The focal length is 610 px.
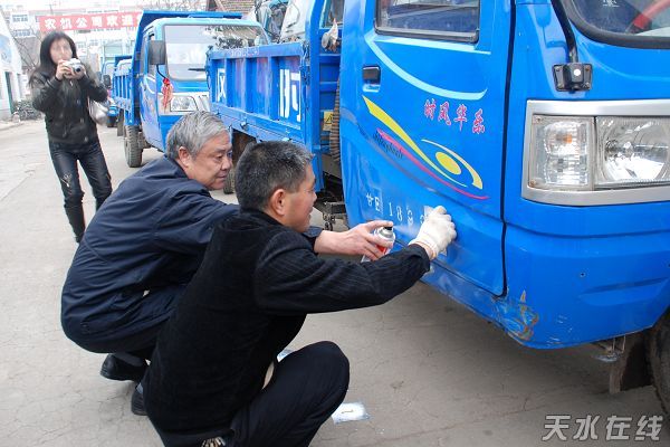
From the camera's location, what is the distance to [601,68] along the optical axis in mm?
1771

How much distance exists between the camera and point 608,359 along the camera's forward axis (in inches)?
86.7

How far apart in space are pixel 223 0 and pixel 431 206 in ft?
75.3

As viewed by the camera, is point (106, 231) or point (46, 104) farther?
point (46, 104)

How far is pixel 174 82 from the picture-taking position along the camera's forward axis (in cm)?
827

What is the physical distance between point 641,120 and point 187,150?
5.36ft

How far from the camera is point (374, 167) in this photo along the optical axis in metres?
2.85

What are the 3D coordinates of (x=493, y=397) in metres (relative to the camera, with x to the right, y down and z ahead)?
(0.74, 0.82, 2.88)

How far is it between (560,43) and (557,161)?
35 centimetres

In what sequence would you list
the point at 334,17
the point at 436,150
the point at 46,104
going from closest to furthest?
1. the point at 436,150
2. the point at 334,17
3. the point at 46,104

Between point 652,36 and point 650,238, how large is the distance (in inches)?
24.3

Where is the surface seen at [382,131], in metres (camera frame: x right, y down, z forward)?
(0.21, -0.41, 2.75)

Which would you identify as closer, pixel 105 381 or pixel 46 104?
pixel 105 381

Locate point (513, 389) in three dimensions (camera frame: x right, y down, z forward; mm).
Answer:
(855, 796, 2938)

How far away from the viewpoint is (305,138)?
382 cm

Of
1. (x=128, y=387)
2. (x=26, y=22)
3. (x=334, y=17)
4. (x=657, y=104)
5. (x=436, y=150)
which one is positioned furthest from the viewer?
(x=26, y=22)

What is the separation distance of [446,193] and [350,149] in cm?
86

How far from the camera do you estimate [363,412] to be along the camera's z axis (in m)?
2.80

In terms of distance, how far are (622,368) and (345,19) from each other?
6.67ft

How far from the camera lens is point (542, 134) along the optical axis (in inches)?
72.9

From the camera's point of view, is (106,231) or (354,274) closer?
(354,274)

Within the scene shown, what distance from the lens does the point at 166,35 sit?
850 centimetres

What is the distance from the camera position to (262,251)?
5.85 ft
